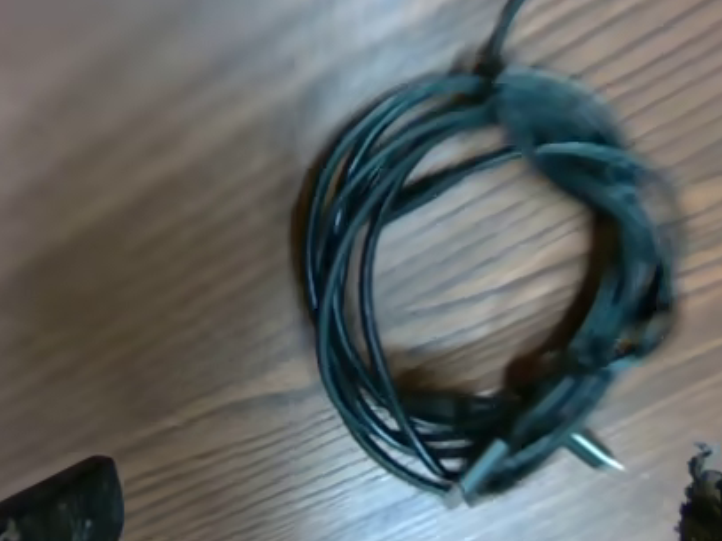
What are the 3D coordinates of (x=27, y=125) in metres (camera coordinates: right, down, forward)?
(-0.101, -0.044, 0.185)

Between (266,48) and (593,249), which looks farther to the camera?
(593,249)

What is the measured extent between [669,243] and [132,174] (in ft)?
0.647

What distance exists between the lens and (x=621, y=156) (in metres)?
0.188

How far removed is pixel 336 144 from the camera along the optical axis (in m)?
0.196

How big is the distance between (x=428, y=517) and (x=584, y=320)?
0.336 ft

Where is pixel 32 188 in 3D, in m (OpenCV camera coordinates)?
(-0.102, -0.025, 0.189)

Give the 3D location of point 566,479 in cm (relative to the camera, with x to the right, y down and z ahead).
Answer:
(8.8, 8.9, 23.6)

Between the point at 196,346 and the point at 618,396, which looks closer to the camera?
the point at 196,346

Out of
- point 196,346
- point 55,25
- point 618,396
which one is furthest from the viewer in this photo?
point 618,396

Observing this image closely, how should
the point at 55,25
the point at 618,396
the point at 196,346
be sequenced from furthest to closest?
1. the point at 618,396
2. the point at 196,346
3. the point at 55,25

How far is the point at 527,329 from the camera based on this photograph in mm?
219

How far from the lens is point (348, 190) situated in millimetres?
192

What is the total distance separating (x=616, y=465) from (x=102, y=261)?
0.216 metres

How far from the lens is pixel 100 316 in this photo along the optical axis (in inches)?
7.85

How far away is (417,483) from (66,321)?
135mm

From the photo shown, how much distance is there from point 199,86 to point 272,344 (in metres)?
0.089

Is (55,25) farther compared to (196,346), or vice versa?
(196,346)

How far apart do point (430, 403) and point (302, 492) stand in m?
0.063

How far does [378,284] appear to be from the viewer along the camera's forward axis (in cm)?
20.8

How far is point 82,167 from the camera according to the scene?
0.620 ft

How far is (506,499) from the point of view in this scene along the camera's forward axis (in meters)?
0.235

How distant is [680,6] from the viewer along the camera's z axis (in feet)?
0.651
